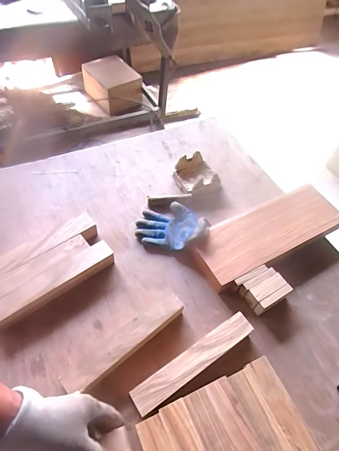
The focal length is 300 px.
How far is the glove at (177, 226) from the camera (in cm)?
74.6
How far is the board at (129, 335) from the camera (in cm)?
58.1
